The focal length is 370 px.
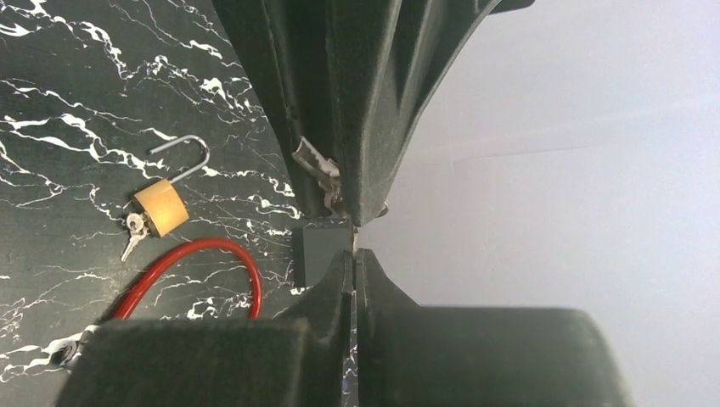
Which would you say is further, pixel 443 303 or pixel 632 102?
pixel 443 303

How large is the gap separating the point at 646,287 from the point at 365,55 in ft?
2.168

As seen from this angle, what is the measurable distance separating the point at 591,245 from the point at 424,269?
0.288 m

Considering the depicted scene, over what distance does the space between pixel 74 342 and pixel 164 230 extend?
13.7 cm

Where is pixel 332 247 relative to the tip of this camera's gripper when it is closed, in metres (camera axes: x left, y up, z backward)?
(0.045, -0.058, -0.546)

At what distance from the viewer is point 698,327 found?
527 millimetres

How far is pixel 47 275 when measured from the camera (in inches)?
13.44

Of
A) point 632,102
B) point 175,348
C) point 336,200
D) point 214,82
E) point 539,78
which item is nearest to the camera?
point 175,348

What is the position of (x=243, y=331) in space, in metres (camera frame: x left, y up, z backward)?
(0.011, -0.011, -0.033)

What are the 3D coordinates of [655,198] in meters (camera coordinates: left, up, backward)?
(-0.452, 0.013, -0.559)

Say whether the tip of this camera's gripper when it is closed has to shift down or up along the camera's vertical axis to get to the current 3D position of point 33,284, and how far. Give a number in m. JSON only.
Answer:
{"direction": "down", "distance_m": 0.053}

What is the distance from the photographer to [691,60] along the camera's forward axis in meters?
0.547

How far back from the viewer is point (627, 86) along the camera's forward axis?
0.582m

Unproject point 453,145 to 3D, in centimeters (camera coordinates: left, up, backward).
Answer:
(-18.0, 12.0, -71.3)

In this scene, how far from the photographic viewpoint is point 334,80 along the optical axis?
9.5 centimetres

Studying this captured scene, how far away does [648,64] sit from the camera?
57.1 centimetres

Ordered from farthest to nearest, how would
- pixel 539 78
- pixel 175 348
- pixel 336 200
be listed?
pixel 539 78, pixel 336 200, pixel 175 348

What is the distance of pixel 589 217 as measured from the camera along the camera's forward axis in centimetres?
59.9

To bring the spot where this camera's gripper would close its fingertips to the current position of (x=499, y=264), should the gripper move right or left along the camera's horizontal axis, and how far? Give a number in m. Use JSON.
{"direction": "right", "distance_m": 0.258}

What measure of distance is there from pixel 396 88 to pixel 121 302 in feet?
1.366

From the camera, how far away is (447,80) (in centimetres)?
72.6

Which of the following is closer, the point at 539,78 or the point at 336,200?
the point at 336,200

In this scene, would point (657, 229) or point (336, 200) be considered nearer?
point (336, 200)

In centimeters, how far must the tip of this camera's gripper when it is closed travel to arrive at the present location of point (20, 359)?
35.6

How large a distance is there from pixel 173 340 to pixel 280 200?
1.973ft

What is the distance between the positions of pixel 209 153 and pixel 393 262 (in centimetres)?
41.9

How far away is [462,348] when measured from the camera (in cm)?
3.2
